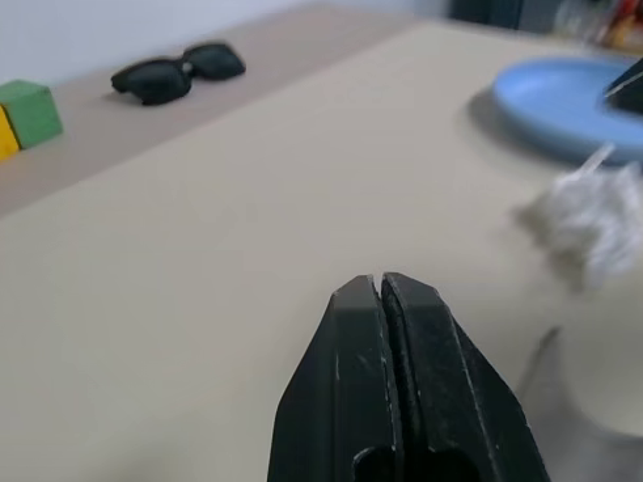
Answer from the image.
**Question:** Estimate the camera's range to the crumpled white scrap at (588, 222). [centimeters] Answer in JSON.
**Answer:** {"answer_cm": 27.7}

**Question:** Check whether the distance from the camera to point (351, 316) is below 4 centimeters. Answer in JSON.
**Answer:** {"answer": false}

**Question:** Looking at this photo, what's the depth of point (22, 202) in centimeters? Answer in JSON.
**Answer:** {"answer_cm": 34.8}

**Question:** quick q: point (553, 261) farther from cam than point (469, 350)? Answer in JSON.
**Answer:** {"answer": true}

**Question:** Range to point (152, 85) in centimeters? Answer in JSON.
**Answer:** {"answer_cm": 47.1}

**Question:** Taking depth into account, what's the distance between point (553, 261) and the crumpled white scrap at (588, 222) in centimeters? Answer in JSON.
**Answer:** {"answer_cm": 2.8}

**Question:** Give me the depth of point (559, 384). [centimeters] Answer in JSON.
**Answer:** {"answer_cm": 21.6}

